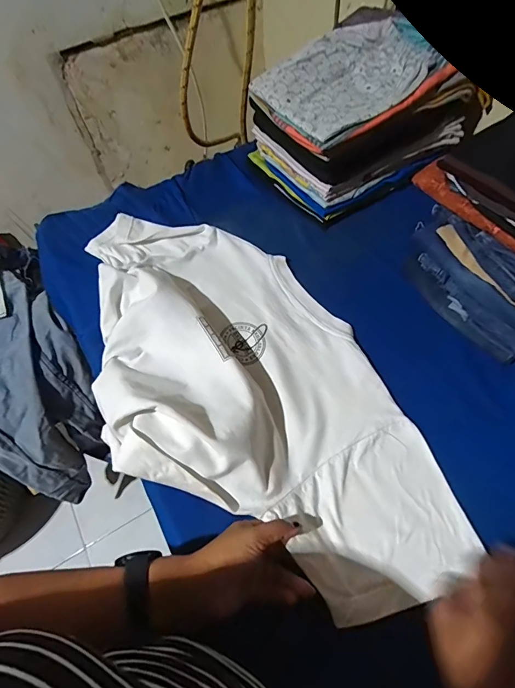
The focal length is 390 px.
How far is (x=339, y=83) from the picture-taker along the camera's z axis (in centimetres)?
67.4

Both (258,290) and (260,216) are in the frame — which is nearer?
(258,290)

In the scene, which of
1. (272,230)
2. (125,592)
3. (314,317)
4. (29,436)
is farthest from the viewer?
(29,436)

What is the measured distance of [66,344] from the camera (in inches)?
32.47

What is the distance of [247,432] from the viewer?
0.45m

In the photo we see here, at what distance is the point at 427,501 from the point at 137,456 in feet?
1.08

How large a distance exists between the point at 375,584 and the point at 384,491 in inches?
3.87

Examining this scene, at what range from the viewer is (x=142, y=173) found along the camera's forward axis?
4.507ft

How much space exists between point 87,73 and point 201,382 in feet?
3.40

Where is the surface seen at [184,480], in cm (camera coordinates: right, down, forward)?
(-7.8, 14.7, 42.4)

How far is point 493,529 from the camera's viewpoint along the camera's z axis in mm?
507

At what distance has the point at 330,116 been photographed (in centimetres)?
62.6

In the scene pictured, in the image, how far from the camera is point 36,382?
0.82m

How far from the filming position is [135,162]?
1.34m

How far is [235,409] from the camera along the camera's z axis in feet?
1.53

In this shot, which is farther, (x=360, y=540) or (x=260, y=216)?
(x=260, y=216)

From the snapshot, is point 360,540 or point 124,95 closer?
point 360,540

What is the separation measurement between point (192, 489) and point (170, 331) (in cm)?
21.8

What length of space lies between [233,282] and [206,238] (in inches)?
4.72

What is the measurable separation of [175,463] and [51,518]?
1112 mm

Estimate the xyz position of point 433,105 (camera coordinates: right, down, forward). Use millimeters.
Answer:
(298, -402, 667)

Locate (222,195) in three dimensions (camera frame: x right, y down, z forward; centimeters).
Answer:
(-7.0, -29.8, 79.0)

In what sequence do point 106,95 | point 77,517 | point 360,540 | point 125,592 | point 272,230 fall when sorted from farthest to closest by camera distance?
point 77,517 → point 106,95 → point 272,230 → point 360,540 → point 125,592
